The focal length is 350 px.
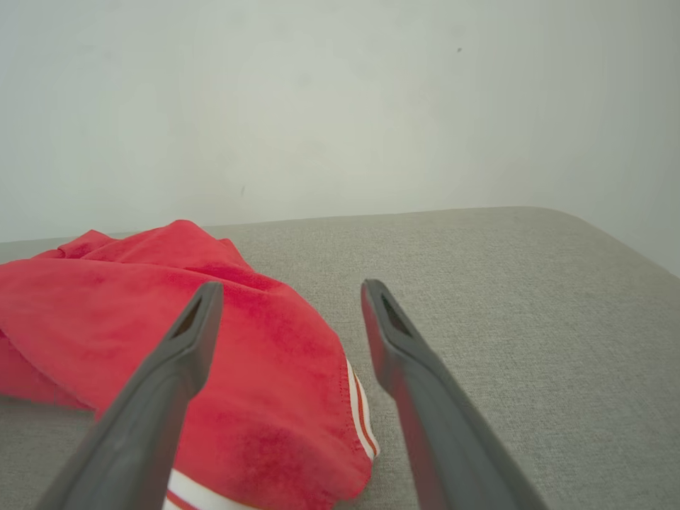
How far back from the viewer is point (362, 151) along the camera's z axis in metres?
0.658

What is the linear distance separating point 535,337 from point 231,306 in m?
0.231

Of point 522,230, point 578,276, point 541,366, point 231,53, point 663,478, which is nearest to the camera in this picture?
point 663,478

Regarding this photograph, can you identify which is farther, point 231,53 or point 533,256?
point 231,53

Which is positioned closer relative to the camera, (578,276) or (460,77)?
(578,276)

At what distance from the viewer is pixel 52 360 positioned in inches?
7.74

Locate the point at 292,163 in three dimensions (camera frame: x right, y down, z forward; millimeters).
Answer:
(-89, -171, 657)

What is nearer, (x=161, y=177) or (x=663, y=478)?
(x=663, y=478)

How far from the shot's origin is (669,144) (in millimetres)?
689

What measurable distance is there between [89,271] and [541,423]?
338 millimetres

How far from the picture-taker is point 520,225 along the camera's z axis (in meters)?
0.467

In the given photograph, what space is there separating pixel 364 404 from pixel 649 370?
0.205 m

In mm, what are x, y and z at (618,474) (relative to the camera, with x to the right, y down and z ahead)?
(151, 119, 186)

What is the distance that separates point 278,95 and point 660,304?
22.76 inches

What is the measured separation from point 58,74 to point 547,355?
31.54 inches

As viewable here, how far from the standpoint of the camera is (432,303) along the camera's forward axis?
306mm

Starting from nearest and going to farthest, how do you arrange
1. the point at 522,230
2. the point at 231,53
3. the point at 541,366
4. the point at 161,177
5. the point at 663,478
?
the point at 663,478, the point at 541,366, the point at 522,230, the point at 231,53, the point at 161,177

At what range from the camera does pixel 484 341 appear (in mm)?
268

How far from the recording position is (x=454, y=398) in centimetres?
7.0

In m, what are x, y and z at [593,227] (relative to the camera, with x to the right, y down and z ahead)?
(0.342, -0.036, 0.499)

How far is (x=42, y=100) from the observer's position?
57.4 cm

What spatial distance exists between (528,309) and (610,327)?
0.059 metres

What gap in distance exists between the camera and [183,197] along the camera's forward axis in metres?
0.666
